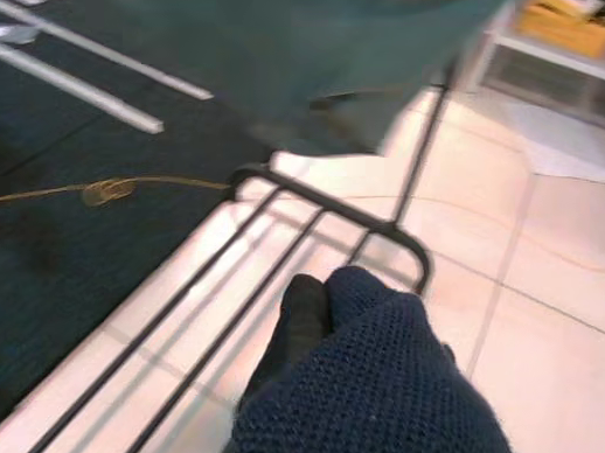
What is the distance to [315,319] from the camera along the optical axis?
10.0 centimetres

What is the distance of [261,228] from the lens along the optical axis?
3.303 ft

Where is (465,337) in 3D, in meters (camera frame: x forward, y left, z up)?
(0.908, -0.312, -0.214)

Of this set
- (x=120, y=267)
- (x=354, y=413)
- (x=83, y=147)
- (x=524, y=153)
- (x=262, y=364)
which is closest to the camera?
(x=354, y=413)

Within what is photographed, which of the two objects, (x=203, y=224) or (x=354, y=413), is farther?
(x=203, y=224)

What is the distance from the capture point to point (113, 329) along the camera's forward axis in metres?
0.799

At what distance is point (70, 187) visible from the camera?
983 millimetres

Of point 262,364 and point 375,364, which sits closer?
point 375,364

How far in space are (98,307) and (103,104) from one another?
0.588 meters

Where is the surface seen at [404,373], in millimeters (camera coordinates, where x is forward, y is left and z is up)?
(72, -16, -22)

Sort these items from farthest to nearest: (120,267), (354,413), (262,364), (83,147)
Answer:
1. (83,147)
2. (120,267)
3. (262,364)
4. (354,413)

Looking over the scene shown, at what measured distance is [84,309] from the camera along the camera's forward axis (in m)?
0.806

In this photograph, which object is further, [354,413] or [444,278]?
[444,278]

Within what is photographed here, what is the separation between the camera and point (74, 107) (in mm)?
1149

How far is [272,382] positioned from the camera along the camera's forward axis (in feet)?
0.238

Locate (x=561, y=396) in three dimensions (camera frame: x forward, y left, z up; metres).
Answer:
(0.847, -0.462, -0.304)

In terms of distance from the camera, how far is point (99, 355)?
0.767m

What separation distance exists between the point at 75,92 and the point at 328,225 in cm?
72.9

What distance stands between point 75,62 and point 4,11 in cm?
35.0

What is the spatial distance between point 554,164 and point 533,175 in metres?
0.096

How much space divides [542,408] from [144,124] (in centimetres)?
103.2

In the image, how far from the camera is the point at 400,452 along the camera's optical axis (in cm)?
6.3

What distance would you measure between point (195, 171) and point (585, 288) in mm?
886
